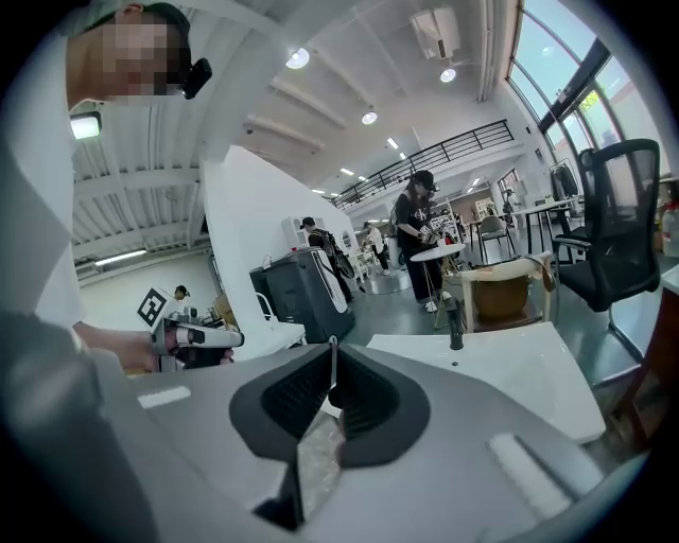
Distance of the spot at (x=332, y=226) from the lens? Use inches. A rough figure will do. 168
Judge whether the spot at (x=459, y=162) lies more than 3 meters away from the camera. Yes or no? yes
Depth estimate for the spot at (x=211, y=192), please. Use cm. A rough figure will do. 136
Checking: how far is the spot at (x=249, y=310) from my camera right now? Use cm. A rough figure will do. 154
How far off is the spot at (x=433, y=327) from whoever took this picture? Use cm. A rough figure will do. 131
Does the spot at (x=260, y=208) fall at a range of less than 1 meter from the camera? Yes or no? no
